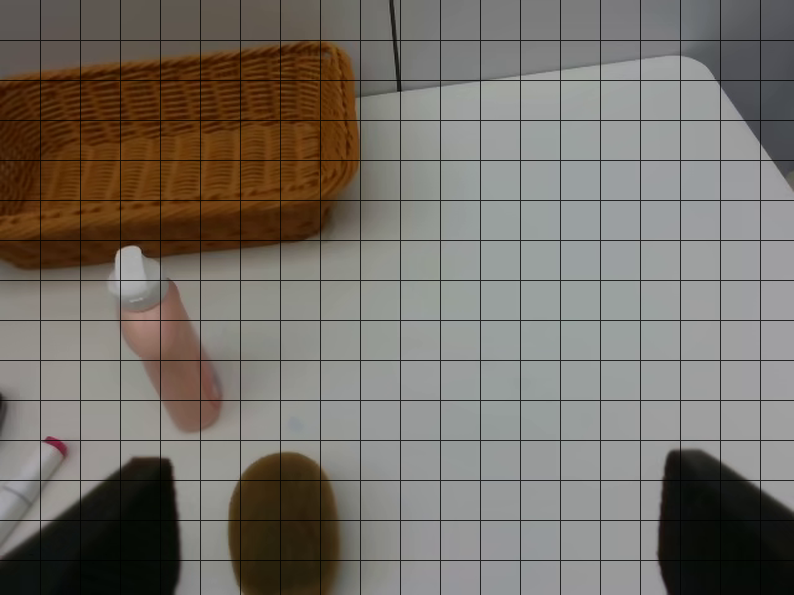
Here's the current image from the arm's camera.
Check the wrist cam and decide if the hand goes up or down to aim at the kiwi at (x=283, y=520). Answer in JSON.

{"answer": "down"}

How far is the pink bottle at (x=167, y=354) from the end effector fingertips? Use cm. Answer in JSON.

{"answer_cm": 29.4}

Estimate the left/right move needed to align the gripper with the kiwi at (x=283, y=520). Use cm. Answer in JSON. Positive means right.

{"right_cm": -5.8}

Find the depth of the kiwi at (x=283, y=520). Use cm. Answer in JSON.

{"answer_cm": 36.6}

